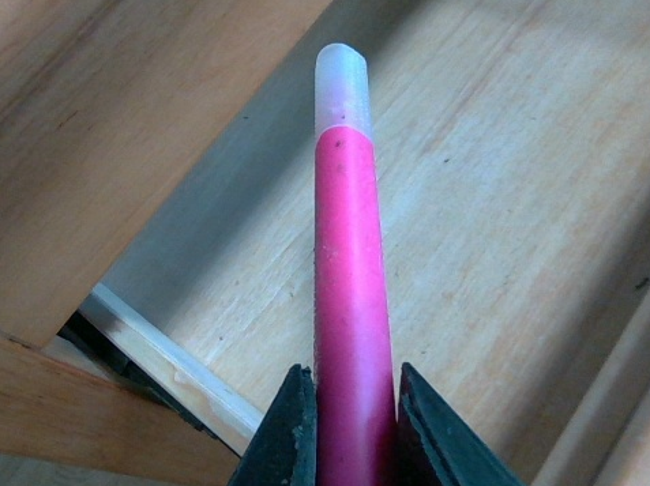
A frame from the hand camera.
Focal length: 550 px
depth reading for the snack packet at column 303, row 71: snack packet not found
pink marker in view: 1
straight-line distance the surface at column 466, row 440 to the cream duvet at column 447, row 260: not visible
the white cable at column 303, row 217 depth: no white cable in view
